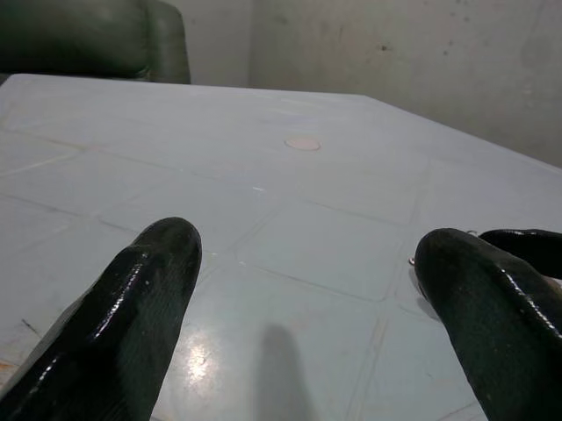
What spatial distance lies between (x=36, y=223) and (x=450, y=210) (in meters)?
0.363

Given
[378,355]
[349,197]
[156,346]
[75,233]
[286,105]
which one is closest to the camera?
[156,346]

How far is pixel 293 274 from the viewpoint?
0.239 meters

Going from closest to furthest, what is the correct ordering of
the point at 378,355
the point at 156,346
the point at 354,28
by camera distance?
the point at 156,346
the point at 378,355
the point at 354,28

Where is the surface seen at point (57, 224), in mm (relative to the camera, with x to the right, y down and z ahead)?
(-164, 12, 257)

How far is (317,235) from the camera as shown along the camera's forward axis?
0.938 ft

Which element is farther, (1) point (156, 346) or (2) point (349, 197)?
(2) point (349, 197)

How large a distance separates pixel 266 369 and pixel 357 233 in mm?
153

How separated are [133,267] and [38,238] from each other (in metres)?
0.220

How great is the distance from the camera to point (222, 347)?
0.181 metres

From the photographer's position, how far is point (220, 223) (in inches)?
11.22

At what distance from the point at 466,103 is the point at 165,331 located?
947 millimetres

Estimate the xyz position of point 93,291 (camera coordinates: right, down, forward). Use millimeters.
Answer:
(-35, 15, 65)

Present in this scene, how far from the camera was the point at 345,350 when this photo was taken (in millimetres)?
188

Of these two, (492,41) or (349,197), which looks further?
(492,41)

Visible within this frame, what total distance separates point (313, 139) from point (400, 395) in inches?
15.68

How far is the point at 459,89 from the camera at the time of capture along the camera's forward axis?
0.856 meters

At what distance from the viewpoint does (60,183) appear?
1.022 ft

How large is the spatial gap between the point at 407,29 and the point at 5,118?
34.58 inches

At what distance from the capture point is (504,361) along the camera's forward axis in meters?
0.068

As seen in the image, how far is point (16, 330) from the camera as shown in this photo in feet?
0.575

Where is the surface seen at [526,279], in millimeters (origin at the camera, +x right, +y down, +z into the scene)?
(46, 14, 68)

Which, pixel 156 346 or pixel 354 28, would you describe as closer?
pixel 156 346
